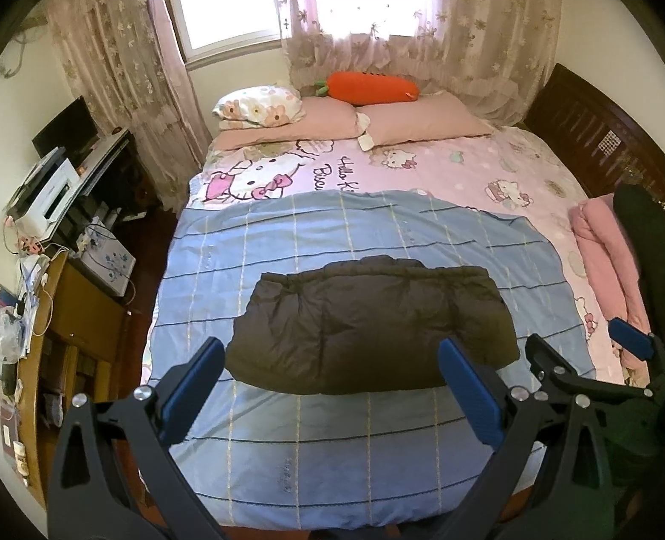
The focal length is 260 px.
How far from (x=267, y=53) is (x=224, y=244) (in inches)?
38.79

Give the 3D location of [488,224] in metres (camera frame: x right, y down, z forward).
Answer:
(0.521, -0.152, 0.753)

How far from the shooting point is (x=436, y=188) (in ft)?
2.810

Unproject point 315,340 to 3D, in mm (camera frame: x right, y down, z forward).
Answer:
(-31, 134, 486)

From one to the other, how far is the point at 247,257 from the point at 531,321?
2.793 ft

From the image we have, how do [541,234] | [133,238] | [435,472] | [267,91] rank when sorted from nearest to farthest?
[435,472] → [541,234] → [267,91] → [133,238]

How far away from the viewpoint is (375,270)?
55.8 cm

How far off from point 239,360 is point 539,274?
86.5 centimetres

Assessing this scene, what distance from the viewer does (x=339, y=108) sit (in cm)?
105.7

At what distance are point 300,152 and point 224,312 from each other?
71.6cm

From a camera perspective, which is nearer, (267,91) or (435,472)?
(435,472)

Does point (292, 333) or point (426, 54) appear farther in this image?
point (426, 54)

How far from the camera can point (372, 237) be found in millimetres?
758

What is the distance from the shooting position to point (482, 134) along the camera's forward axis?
1046 mm

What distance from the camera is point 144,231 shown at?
1537 millimetres

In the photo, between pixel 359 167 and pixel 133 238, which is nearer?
pixel 359 167

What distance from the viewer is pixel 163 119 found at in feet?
3.356

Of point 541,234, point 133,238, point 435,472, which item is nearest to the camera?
point 435,472

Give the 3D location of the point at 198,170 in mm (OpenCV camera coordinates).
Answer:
(-810, -602, 1347)

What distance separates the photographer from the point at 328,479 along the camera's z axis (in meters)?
0.427

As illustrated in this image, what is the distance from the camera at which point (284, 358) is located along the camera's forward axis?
1.544 feet

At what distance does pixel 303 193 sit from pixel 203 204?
0.390 meters

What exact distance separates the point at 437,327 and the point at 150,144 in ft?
5.475
